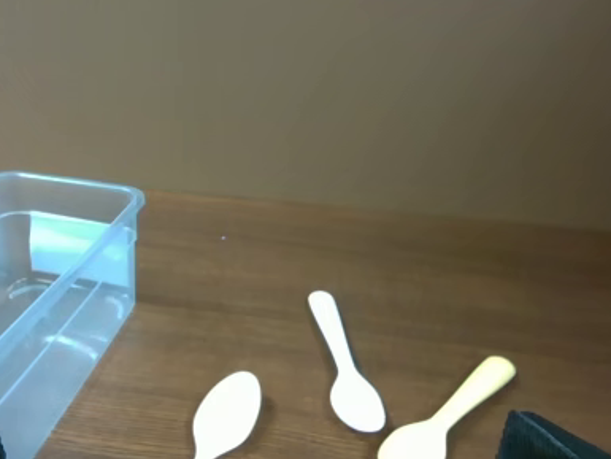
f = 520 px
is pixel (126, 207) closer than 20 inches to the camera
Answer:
yes
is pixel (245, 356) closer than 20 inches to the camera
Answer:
yes
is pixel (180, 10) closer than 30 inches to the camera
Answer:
yes
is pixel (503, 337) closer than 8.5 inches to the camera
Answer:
no
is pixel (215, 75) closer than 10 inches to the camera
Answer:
no
